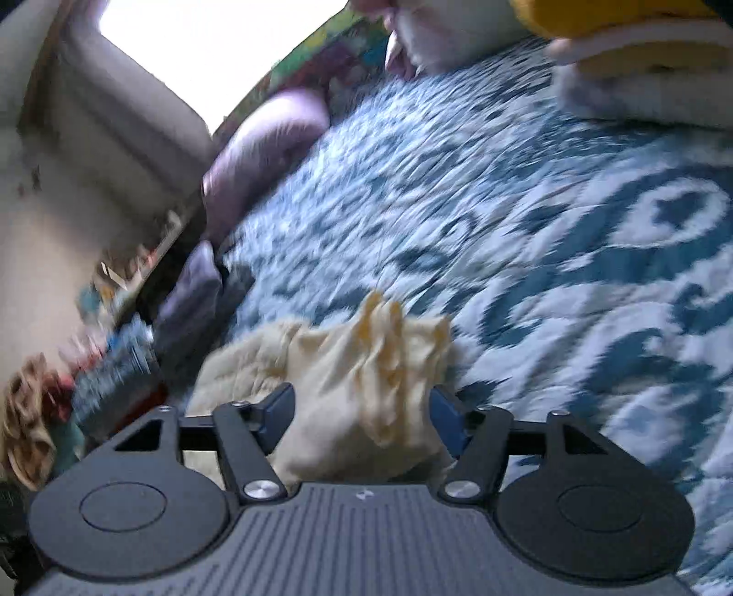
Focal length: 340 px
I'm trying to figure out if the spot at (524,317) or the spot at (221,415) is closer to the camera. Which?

the spot at (221,415)

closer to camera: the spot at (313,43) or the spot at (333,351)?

the spot at (333,351)

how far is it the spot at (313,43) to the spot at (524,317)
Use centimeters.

~162.6 cm

